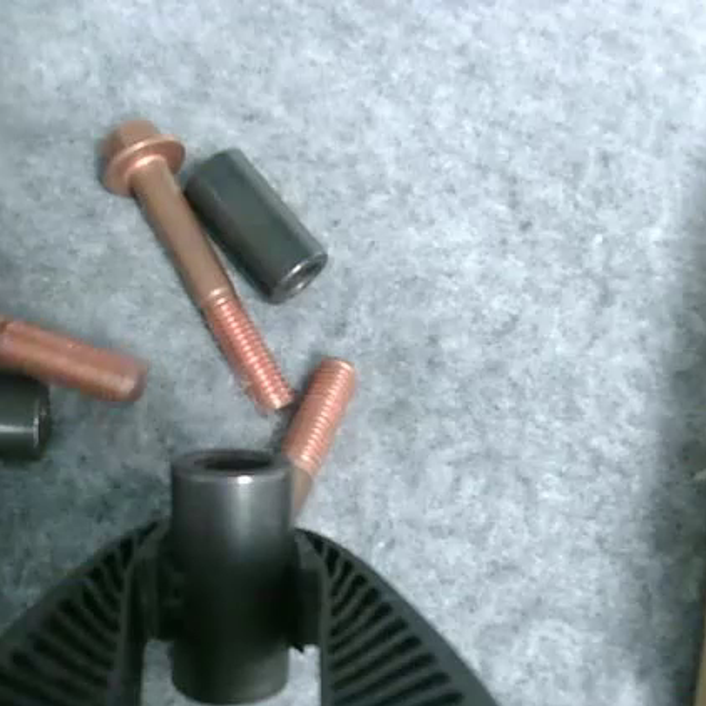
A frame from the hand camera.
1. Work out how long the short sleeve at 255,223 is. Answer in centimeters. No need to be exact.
4
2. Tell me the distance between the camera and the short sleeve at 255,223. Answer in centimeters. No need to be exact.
17
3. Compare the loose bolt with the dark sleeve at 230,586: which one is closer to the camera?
dark sleeve
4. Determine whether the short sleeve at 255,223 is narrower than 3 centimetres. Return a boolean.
True
